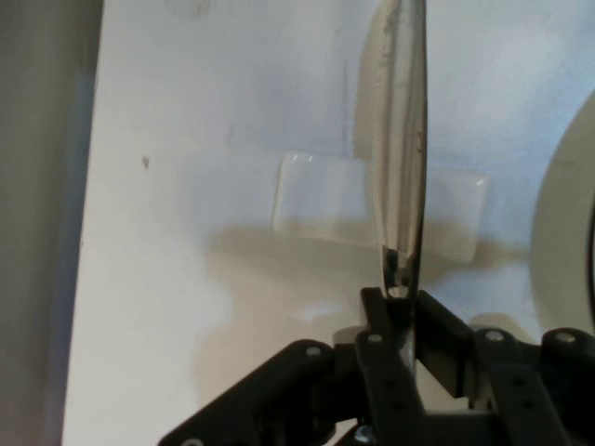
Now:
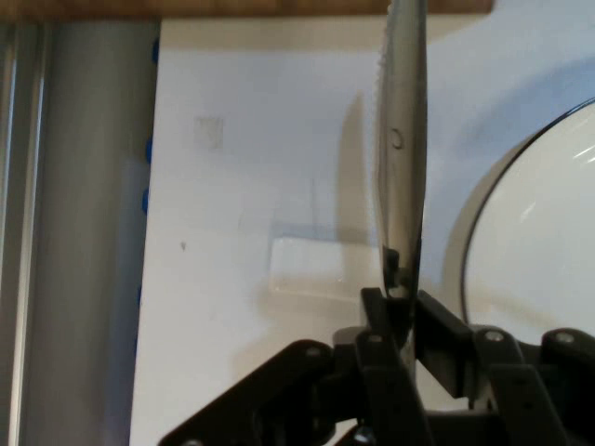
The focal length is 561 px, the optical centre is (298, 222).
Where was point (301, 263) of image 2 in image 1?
[323, 194]
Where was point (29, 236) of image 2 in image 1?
out of view
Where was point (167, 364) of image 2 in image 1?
[119, 333]
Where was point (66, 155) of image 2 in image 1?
out of view
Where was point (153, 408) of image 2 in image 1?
[97, 393]
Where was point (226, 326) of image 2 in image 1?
[206, 282]
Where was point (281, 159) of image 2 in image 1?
[298, 35]
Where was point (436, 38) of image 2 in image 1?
out of view
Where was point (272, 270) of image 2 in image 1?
[278, 204]
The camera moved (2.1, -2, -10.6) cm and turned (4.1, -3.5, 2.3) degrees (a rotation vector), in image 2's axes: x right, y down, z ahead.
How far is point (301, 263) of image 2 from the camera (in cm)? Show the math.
In image 1: (323, 194)
Lens distortion: small
Corrected for the turn = (323, 194) rotated by (-4.1, 3.5, -2.3) degrees = (357, 232)
Disparity in x = 357 − 301 = 56 px
Pixels from centre = 357 − 298 = 59 px
Depth = (focal length × move right − pixels from centre × move ahead) ÷ disparity = (561 × 2.1 − 59 × (-10.6)) ÷ 56 = (1178.1 − (-625.4)) ÷ 56 = 1803.5 ÷ 56 = 32.2 cm
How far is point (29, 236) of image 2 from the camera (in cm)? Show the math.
In image 1: out of view, so can't triangulate
Estimated depth ≈ 38.2 cm
